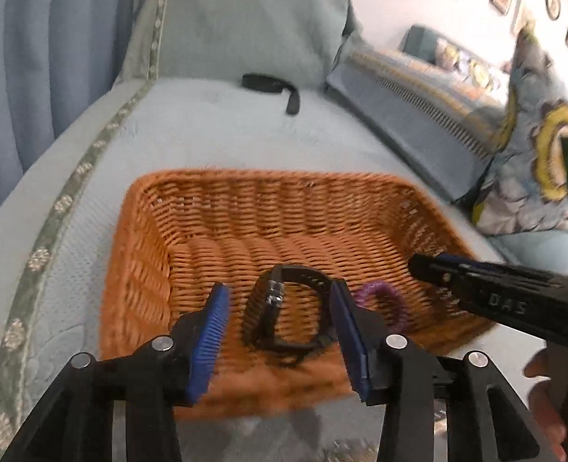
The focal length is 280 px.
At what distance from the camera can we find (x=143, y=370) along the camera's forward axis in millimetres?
64

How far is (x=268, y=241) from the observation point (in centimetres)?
26.5

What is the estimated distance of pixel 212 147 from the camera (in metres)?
0.43

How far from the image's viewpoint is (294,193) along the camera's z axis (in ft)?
0.87

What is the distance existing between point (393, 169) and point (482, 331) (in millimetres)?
422

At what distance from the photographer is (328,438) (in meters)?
0.15

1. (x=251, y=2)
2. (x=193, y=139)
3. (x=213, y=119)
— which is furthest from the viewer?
(x=251, y=2)

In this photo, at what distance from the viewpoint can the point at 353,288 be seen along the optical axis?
233 millimetres

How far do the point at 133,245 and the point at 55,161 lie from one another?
0.33 metres

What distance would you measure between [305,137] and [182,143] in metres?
0.24

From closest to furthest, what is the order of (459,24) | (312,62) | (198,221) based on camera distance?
(198,221), (312,62), (459,24)

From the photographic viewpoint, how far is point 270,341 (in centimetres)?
16.0

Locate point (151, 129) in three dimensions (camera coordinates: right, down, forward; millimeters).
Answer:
(-240, -182, 448)

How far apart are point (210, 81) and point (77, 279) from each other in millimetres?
823

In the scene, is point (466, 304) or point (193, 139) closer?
point (466, 304)

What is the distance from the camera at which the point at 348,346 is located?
3.44 inches

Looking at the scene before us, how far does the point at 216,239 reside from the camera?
0.25m

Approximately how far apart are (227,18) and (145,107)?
20.21 inches

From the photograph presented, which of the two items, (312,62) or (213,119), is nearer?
(213,119)

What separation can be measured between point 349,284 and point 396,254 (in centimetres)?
8.4

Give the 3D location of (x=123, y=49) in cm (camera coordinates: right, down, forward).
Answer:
(-58.2, -64.8, 74.4)

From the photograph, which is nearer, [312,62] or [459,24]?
[312,62]

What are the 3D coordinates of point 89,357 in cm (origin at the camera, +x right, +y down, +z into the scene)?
(-5.9, 3.9, 6.5)
